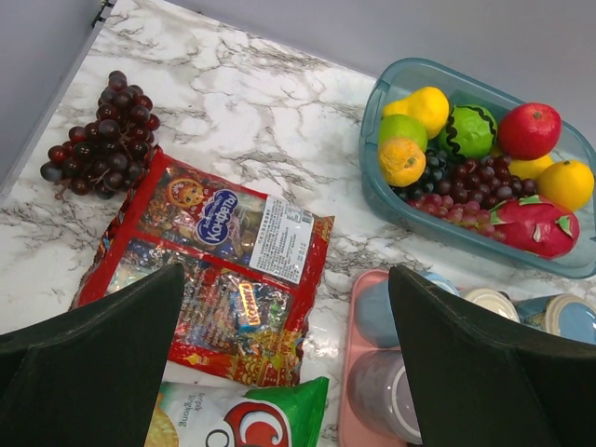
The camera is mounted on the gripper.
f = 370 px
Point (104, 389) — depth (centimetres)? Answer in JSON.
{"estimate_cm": 9.1}
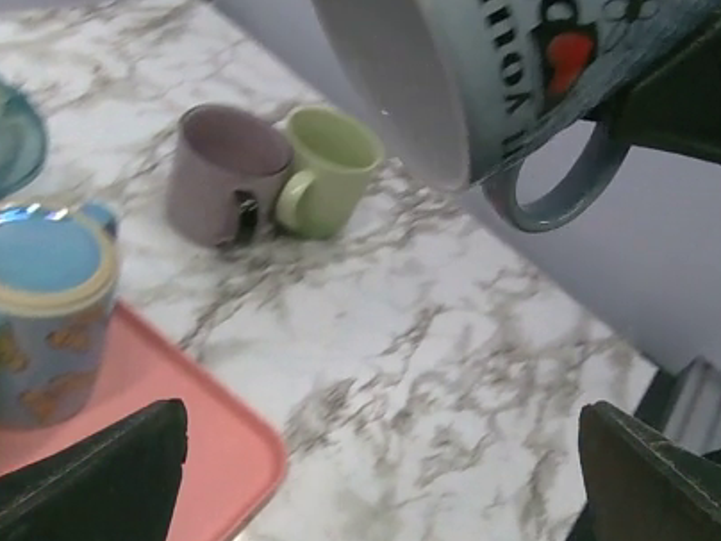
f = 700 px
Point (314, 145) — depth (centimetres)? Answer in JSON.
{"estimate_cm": 66.0}
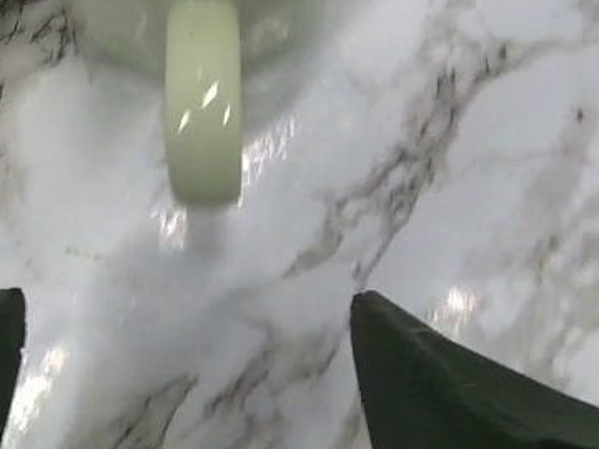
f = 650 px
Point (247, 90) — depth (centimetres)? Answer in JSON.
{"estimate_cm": 20.1}
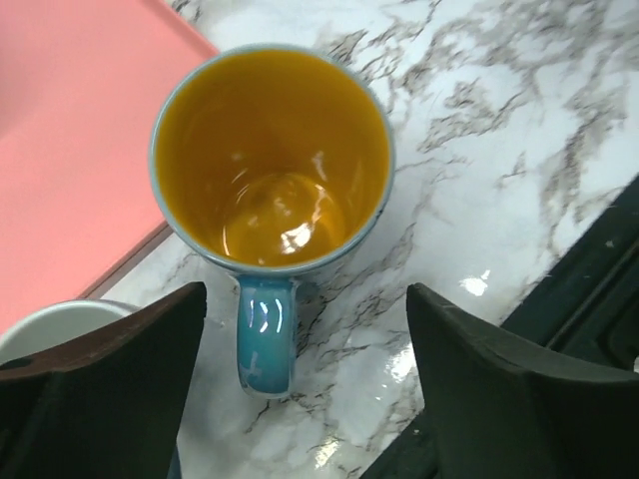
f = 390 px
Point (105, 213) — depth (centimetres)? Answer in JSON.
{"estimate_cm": 23.7}
